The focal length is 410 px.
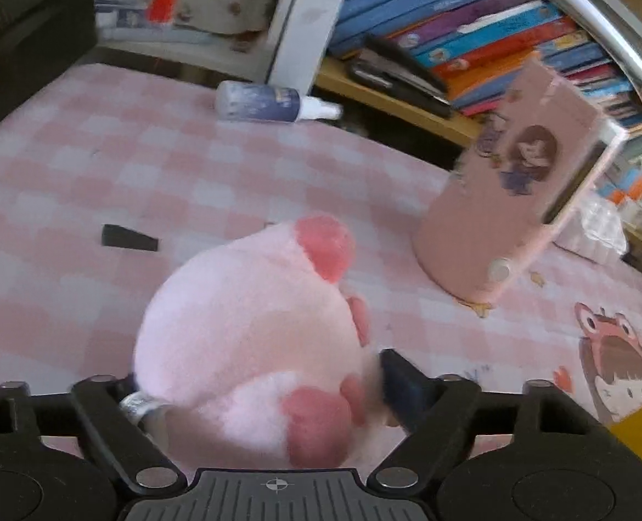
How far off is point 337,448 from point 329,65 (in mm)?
400

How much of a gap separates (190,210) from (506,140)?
0.199 m

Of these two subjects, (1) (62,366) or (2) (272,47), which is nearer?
(1) (62,366)

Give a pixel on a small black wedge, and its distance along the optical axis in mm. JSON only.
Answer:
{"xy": [127, 238], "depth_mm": 209}

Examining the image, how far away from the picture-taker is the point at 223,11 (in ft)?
1.458

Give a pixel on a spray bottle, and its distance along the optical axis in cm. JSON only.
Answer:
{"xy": [272, 102], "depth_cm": 33.6}

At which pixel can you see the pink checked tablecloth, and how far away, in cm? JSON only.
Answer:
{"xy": [31, 221], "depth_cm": 19.0}

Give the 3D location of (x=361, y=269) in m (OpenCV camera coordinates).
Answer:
(0.027, 0.006, 0.266)

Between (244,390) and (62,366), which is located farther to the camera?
(62,366)

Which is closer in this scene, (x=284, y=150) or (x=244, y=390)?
(x=244, y=390)

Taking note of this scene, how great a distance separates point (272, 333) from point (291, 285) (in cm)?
1.5

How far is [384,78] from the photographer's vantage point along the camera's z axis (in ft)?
1.321

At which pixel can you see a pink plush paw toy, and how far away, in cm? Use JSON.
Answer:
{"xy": [255, 342], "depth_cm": 10.2}

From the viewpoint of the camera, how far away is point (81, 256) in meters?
0.190

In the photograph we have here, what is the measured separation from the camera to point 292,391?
0.321 ft

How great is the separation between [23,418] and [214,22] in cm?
52.5

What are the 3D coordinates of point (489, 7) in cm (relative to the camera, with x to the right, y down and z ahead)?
(20.2, -28.7, 37.7)

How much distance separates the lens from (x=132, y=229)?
21.6 cm

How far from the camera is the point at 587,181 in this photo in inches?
8.03

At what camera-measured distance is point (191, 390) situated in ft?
0.316

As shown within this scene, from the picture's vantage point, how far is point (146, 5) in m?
0.420
